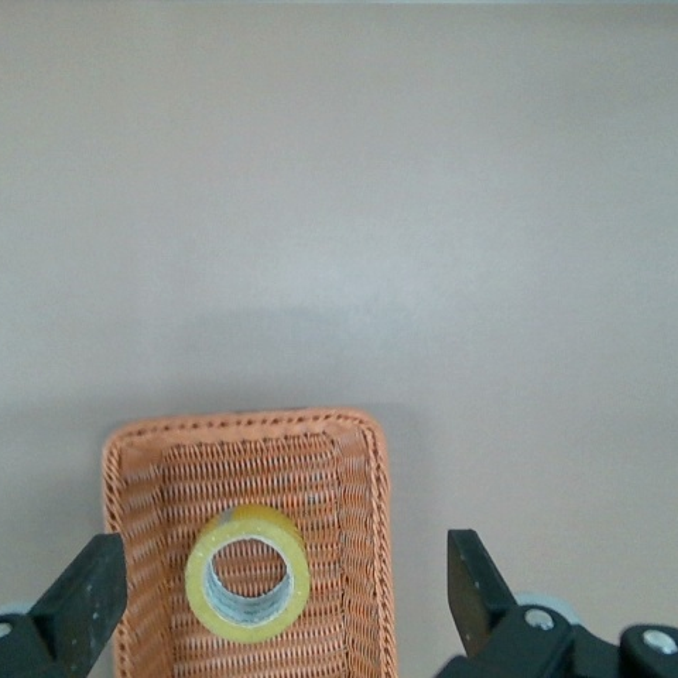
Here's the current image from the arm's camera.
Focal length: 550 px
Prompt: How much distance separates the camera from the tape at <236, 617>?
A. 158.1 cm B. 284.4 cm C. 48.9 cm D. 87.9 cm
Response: C

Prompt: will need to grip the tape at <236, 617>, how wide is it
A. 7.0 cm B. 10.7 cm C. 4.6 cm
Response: B

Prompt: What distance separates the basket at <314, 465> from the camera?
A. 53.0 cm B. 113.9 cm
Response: A

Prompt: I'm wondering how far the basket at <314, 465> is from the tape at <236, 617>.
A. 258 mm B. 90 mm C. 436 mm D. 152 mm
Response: D

